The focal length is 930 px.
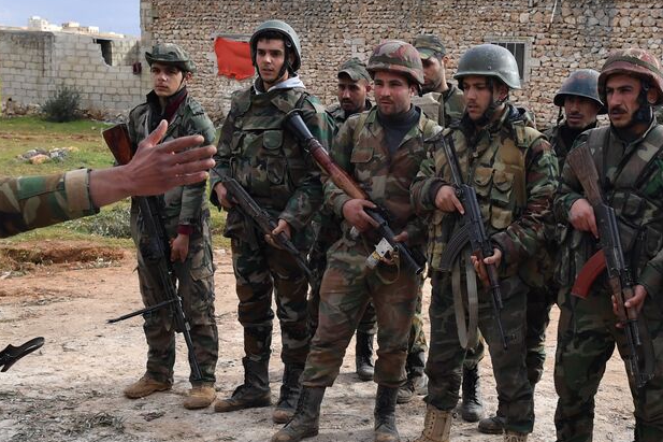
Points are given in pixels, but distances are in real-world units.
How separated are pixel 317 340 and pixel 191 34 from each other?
20.0m

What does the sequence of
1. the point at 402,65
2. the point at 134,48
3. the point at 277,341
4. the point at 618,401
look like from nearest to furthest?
the point at 402,65 < the point at 618,401 < the point at 277,341 < the point at 134,48

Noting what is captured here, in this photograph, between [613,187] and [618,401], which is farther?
[618,401]

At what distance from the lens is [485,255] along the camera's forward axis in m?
4.58

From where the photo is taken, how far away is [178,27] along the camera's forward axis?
966 inches

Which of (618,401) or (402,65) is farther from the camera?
(618,401)

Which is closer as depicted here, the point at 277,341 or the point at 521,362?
the point at 521,362

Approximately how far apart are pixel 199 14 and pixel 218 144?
740 inches

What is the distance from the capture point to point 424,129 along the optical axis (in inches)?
212

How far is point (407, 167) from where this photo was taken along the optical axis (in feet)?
17.4

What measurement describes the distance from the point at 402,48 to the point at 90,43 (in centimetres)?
2294

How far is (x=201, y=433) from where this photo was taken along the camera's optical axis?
5.50m

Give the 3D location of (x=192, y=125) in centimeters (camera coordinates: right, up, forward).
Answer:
(-81, 56, 577)

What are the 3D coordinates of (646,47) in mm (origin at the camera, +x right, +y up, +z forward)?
(6908, 3799, 20238)

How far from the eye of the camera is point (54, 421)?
18.7 feet

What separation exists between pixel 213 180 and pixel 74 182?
3203 millimetres

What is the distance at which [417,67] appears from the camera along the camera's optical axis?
5157 millimetres

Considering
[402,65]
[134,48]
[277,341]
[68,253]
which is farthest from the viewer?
[134,48]

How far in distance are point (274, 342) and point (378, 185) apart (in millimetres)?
2593

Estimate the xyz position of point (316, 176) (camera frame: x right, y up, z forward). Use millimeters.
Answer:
(-83, 265, 5833)

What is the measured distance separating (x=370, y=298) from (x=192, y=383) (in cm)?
143

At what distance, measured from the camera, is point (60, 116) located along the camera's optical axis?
87.0 ft

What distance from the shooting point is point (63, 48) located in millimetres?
26901
